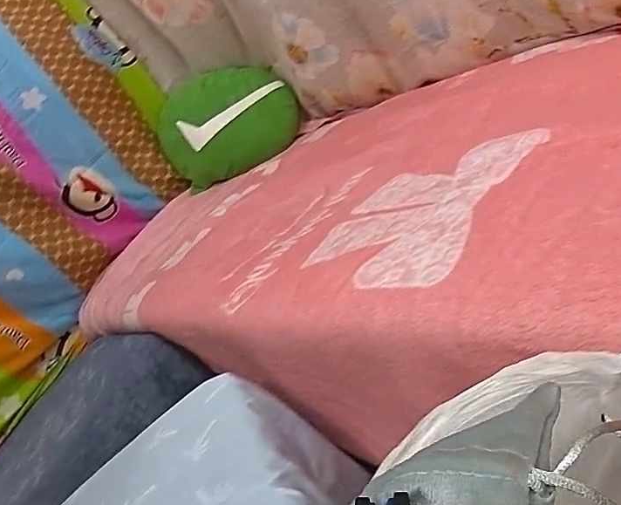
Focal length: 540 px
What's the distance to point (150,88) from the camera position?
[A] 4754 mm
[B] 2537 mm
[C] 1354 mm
[C] 1354 mm
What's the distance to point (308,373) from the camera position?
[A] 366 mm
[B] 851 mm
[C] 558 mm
[C] 558 mm
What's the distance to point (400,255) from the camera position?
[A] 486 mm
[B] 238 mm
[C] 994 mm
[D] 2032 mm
[A] 486 mm
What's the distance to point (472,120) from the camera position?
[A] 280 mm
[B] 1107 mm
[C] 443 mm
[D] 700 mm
[D] 700 mm
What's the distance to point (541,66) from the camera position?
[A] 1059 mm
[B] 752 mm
[B] 752 mm
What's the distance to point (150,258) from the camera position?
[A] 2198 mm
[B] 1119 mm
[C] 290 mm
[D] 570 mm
[B] 1119 mm
